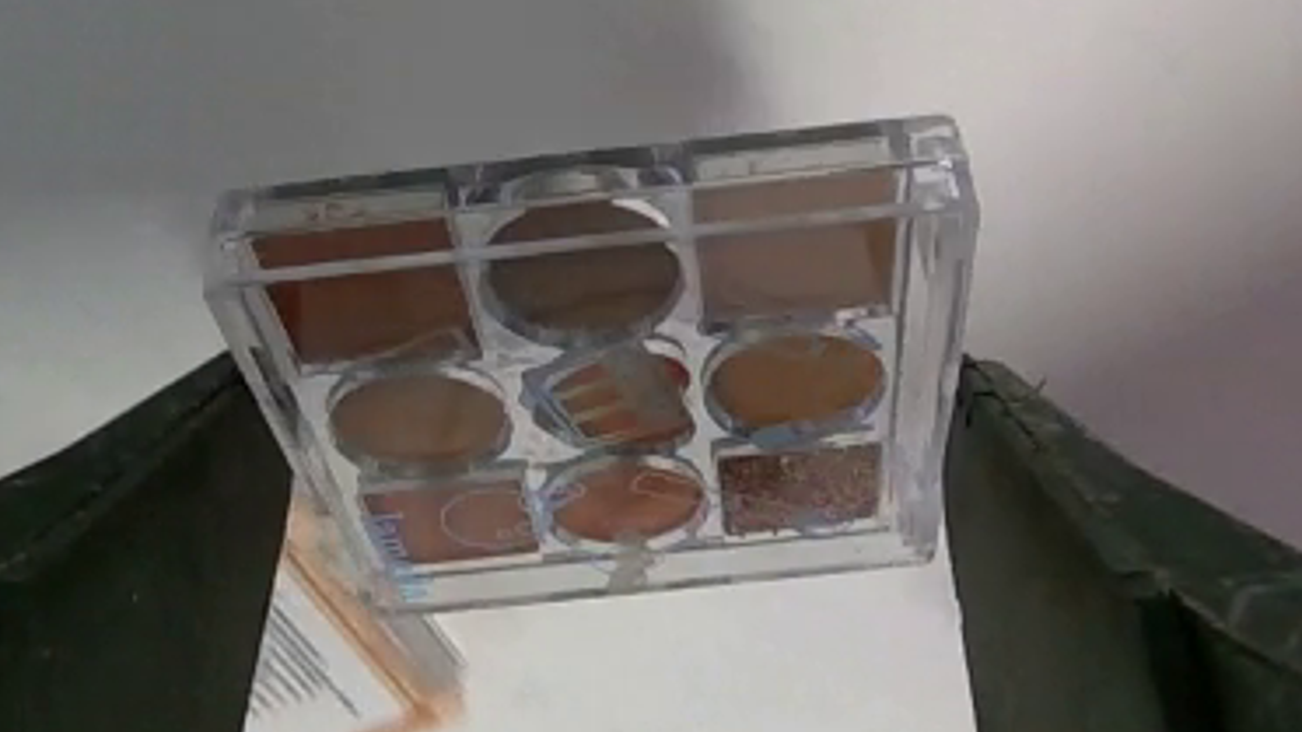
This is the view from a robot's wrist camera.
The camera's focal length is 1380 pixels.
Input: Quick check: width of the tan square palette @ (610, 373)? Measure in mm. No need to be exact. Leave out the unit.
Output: 67
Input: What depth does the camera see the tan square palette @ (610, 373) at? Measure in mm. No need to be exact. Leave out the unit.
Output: 131
